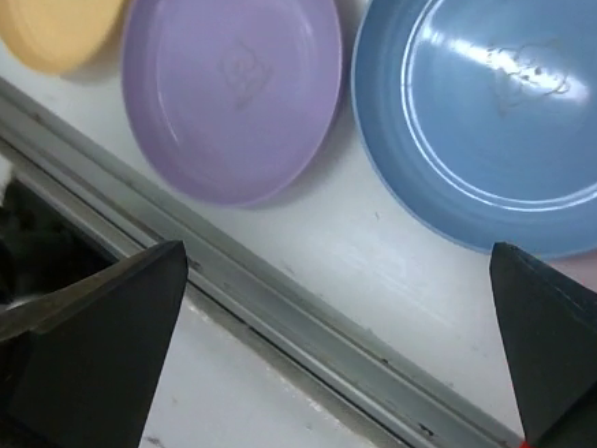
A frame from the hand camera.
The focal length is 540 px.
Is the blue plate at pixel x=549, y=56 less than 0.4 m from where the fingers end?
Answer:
yes
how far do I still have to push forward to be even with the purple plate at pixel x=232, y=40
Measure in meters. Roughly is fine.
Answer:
0.25
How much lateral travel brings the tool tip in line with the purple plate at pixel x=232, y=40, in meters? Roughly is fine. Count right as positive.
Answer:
-0.09
